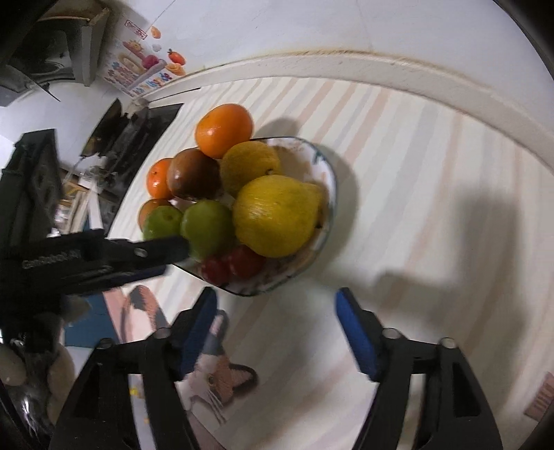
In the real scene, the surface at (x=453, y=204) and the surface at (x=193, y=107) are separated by 50.2 cm, point to point.
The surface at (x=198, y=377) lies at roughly 19.5 cm from the camera.
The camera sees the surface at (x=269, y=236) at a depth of 13.9 cm.
